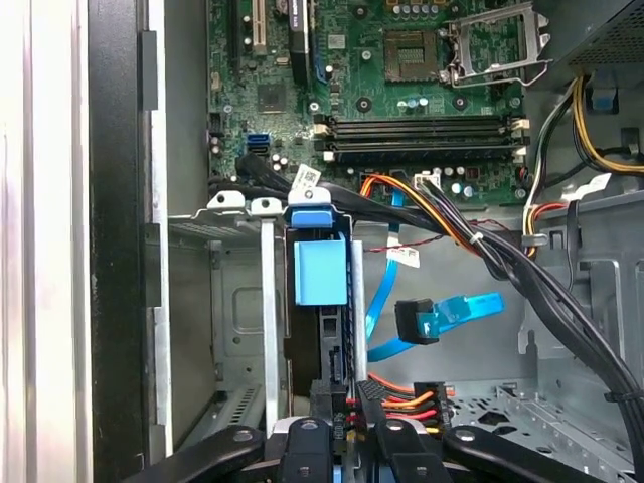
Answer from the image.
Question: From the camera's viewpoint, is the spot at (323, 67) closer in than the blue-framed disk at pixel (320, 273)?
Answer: No

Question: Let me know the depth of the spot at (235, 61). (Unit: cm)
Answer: Around 30.4 centimeters

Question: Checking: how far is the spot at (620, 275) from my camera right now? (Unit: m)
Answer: Around 0.215 meters

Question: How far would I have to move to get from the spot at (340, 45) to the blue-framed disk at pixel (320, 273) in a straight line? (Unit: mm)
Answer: Around 224 millimeters

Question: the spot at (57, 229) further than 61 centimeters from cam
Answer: No

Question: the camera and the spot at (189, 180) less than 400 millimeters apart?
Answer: Yes

